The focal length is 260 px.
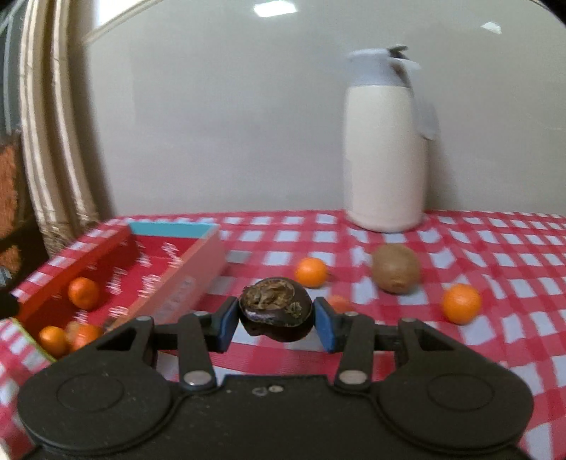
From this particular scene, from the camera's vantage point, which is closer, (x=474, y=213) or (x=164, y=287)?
(x=164, y=287)

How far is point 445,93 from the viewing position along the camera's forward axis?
1.123ft

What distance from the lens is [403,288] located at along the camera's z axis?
0.733 feet

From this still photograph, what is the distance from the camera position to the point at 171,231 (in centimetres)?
33.3

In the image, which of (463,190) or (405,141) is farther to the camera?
(463,190)

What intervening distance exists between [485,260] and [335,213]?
251 millimetres

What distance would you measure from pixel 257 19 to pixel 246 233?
40.0cm

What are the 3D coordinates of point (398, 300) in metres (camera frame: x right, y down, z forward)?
(0.118, 0.058, 0.231)

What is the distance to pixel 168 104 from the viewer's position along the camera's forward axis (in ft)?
1.556

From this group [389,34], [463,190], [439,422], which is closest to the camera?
[439,422]

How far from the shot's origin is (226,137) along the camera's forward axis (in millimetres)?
483

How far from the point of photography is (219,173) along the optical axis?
0.522 meters

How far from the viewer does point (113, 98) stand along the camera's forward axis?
49.0 cm

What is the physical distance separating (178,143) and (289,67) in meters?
0.279

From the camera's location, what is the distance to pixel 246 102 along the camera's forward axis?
44.3cm

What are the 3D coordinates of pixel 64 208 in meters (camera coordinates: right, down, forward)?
(-0.568, -0.085, 0.535)

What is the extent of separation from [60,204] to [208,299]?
1.907 ft

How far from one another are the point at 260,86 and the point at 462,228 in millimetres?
421

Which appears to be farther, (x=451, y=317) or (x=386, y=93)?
(x=386, y=93)

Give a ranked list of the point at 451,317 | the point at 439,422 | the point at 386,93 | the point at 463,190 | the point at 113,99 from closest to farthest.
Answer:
the point at 439,422
the point at 451,317
the point at 386,93
the point at 463,190
the point at 113,99

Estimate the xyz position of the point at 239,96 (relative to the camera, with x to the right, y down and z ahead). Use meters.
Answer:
(-0.070, -0.270, 0.441)

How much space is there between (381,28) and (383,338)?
0.489 m

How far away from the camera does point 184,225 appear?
32.2cm
